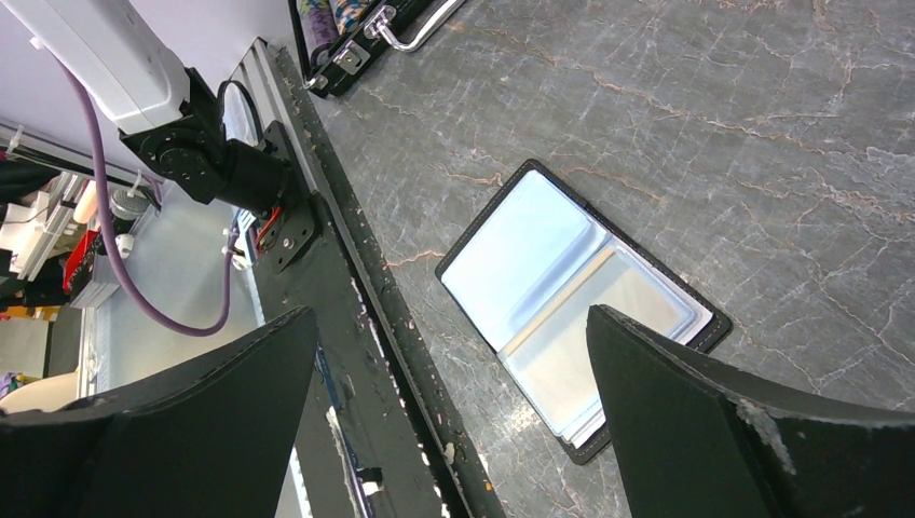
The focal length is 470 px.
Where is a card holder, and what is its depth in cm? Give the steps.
Pixel: (542, 259)
Edge pixels: (501, 363), (633, 242)
Size in pixels = √((633 − 501)² + (363 − 242)²) = 179 px
Real size ≈ 10.0 cm
Distance from the camera = focal length × real size / size in pixels = 470 × 10.0 / 179 = 26.3 cm
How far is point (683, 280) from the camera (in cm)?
23.2
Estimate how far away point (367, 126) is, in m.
0.442
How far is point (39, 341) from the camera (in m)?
4.083
